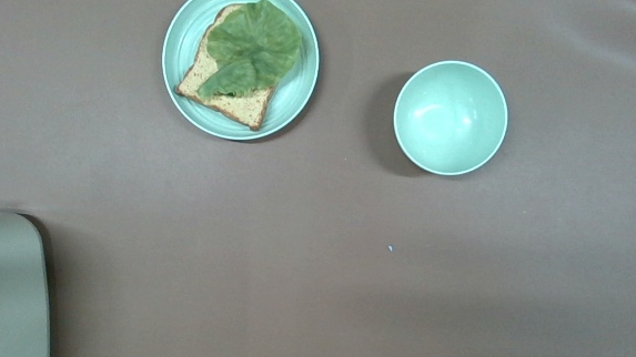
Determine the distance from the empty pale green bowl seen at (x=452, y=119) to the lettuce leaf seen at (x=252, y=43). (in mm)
about 271 millimeters

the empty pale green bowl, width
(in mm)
about 136 millimeters

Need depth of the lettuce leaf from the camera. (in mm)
about 534 millimeters

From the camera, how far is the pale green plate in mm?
about 552 millimeters

